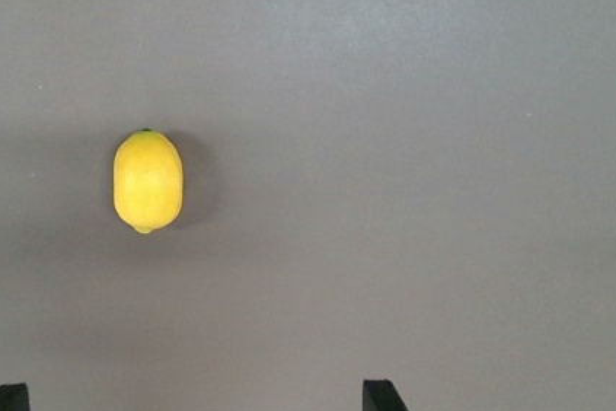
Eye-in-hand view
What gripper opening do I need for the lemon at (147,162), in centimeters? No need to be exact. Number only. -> 6
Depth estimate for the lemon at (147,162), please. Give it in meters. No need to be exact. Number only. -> 0.46
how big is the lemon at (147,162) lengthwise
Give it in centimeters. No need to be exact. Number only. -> 9
